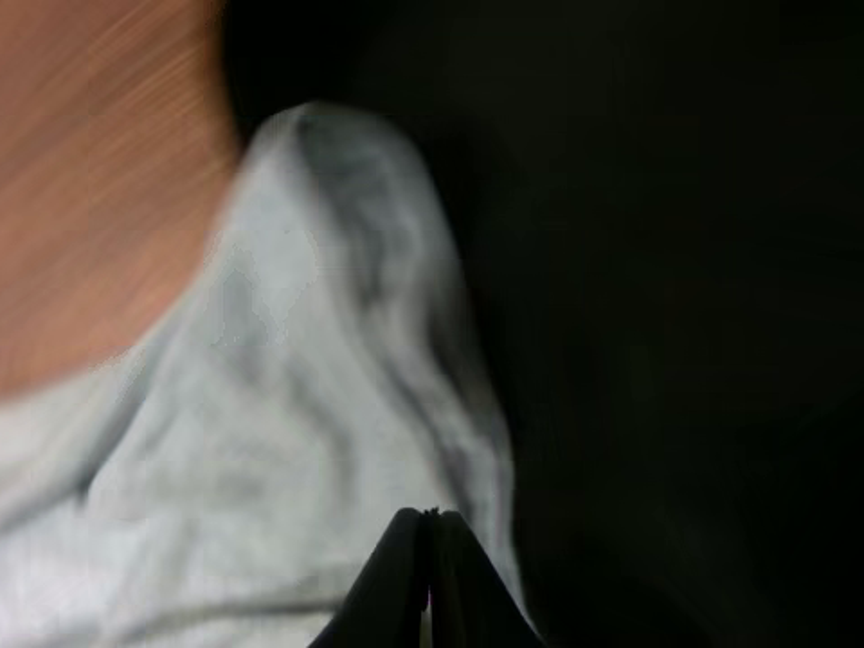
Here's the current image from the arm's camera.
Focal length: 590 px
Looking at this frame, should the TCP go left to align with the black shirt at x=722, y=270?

No

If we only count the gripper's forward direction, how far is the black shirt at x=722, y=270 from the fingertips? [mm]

43 mm

